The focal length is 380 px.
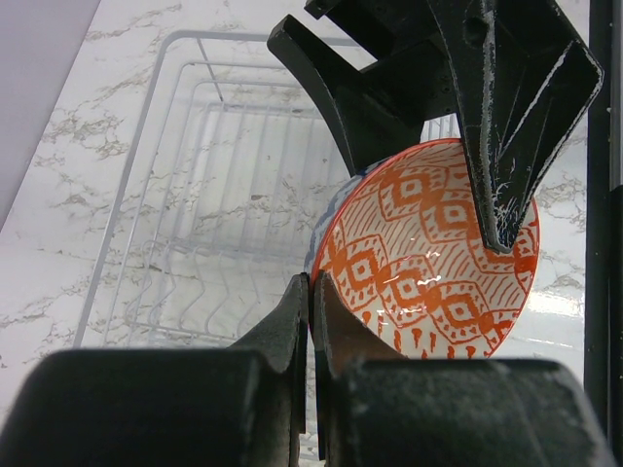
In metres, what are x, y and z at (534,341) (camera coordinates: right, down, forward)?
(0.230, 0.112, 0.400)

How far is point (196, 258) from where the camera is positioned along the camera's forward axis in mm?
452

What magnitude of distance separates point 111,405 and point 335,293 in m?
0.091

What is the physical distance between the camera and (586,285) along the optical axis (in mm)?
413

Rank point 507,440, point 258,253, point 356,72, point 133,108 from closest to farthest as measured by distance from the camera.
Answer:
1. point 507,440
2. point 356,72
3. point 258,253
4. point 133,108

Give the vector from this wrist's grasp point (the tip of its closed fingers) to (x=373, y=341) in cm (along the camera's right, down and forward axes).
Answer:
(1.4, 0.5, -6.7)

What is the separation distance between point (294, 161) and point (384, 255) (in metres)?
0.309

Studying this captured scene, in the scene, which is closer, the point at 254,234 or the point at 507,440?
the point at 507,440

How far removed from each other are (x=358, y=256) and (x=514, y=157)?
0.078 metres

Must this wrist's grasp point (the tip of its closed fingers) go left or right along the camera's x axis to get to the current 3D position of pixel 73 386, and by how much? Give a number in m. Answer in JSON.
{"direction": "left", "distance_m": 0.019}

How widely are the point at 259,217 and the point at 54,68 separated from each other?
14.39 inches

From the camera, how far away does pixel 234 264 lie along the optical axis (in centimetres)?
44.6

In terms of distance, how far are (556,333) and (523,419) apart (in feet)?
1.471

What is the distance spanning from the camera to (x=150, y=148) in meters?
0.498

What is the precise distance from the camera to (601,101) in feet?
1.541

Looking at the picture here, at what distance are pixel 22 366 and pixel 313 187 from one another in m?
0.394

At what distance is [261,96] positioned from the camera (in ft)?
1.662

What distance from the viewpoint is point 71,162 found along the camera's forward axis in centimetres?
50.1

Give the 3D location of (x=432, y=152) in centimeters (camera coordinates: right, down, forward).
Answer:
(5.0, -3.6, 16.5)

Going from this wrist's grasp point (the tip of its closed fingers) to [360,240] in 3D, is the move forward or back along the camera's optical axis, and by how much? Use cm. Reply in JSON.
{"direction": "forward", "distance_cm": 3.1}

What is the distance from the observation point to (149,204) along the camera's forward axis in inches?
18.74

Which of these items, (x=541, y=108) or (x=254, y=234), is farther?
(x=254, y=234)

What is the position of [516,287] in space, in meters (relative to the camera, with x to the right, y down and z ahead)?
(0.097, 0.026, 0.185)

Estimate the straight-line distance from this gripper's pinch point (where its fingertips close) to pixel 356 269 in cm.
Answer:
3.9

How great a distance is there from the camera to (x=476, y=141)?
139 millimetres

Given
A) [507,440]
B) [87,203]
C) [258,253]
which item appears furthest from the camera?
[87,203]

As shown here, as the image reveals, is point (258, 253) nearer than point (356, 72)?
No
